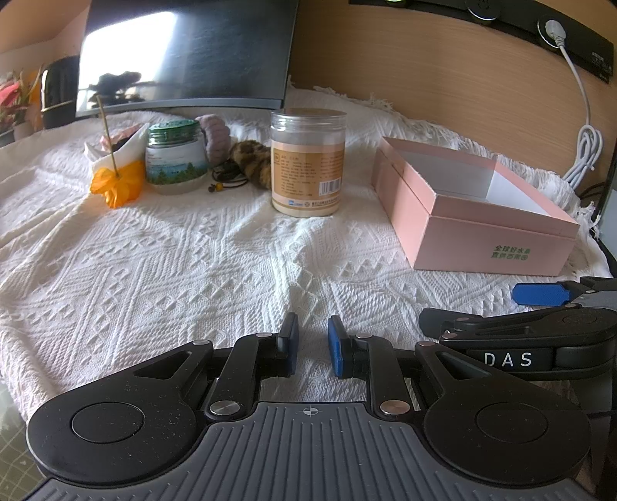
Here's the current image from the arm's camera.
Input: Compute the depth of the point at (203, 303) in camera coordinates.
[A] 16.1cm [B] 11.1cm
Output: [A] 16.1cm
